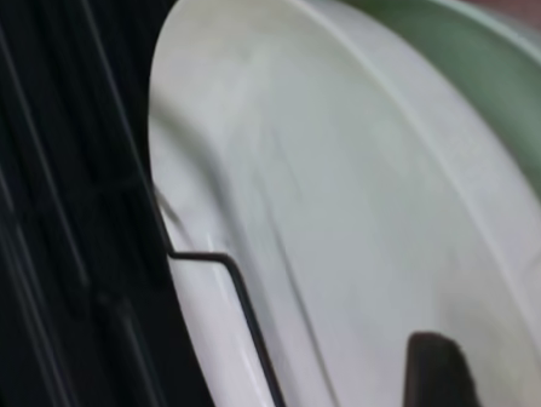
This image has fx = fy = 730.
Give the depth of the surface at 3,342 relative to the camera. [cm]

25.7 cm

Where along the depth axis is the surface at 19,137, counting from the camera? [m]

0.265 m

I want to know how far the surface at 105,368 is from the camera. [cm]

26.8 cm

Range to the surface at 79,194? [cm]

27.0 cm

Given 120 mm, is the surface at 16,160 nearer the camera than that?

No

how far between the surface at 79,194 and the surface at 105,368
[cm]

6.4 cm

